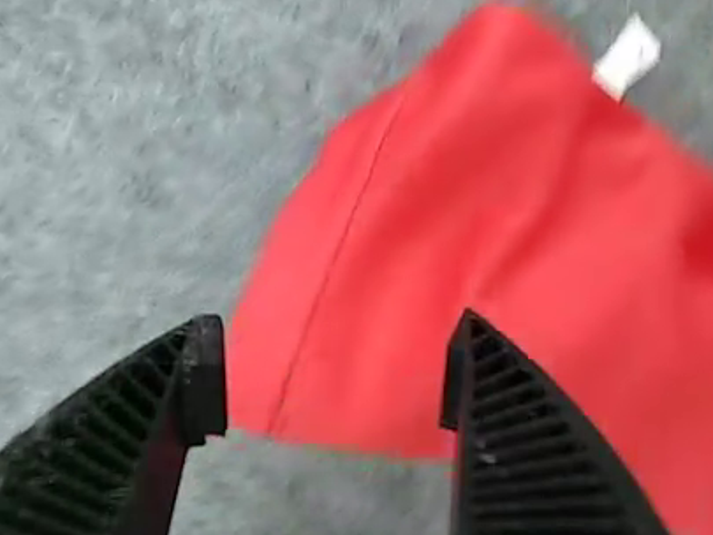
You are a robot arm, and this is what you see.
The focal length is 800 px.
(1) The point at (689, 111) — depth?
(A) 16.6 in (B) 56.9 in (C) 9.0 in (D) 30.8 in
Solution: C
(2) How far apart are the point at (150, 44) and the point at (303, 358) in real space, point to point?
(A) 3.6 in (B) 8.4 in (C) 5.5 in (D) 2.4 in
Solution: A
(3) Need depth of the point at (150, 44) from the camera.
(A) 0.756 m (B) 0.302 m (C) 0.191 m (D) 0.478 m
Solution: C
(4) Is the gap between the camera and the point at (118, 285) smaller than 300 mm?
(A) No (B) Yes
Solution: B
